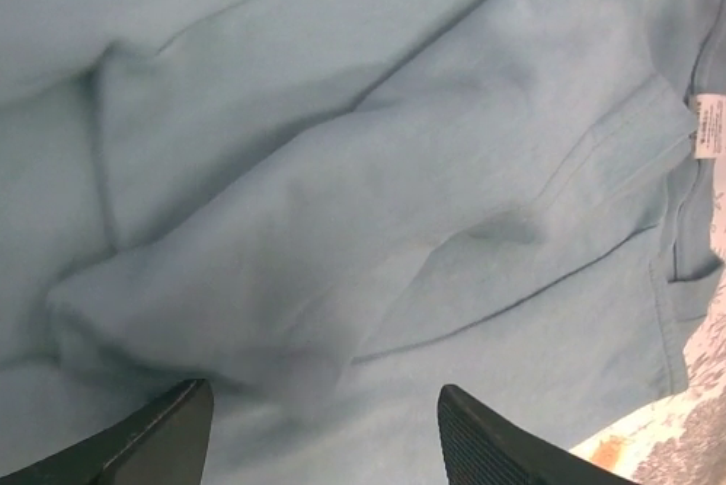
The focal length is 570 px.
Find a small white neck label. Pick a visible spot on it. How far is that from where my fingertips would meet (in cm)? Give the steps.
Where the fingertips would meet: pixel (319, 396), depth ≈ 14.9 cm
Small white neck label: pixel (706, 104), depth ≈ 24.3 cm
Forward = object depth - fingertip depth = 24.3 - 14.9 = 9.4 cm
Right of the fingertips ≈ 16.6 cm
Down from the fingertips ≈ -11.4 cm
Straight-line distance = sqrt(forward^2 + right^2 + down^2) = sqrt(9.4^2 + 16.6^2 + (-11.4)^2) = 22.2 cm
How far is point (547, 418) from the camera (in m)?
0.26
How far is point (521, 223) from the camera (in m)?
0.17
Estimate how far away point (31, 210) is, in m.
0.12
